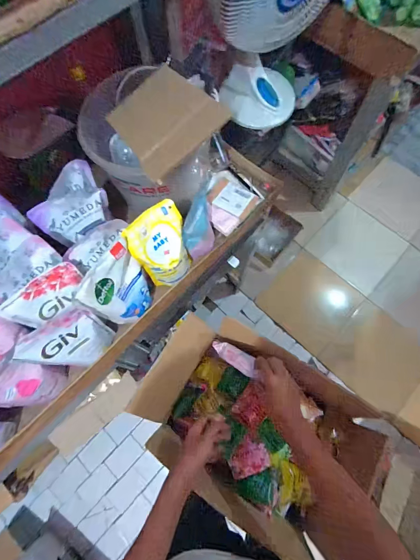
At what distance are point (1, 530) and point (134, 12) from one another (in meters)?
1.689

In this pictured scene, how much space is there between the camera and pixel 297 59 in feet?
3.842

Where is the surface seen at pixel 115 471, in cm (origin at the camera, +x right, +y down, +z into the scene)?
(-40.1, 81.2, 123.9)

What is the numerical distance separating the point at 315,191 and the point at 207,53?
0.949 m

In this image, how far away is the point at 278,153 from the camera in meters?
1.537

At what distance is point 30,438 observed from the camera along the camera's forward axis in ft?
1.882

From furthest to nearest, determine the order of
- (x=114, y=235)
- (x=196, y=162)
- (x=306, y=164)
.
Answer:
(x=306, y=164) → (x=196, y=162) → (x=114, y=235)

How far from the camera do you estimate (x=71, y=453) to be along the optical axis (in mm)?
1230

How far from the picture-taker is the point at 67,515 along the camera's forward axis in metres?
1.158

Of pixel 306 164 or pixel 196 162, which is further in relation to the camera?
pixel 306 164

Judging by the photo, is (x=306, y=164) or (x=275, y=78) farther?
(x=306, y=164)

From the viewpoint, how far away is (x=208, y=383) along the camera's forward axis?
0.727m

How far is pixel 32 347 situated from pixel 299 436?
47.1cm

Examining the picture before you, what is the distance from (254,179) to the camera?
753 millimetres

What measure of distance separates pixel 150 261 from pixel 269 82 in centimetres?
80.6

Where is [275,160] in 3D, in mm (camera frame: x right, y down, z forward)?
(351, -642, 1564)

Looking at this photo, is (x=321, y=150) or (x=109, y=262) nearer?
(x=109, y=262)

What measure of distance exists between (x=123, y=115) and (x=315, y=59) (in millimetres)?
1021

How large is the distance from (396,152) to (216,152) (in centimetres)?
156.6

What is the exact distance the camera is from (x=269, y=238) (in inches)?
58.63

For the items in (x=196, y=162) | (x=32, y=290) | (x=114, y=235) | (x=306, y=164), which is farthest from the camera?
(x=306, y=164)

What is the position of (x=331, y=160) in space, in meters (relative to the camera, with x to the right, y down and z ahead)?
(0.564, -0.552, 1.348)

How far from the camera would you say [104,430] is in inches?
50.52
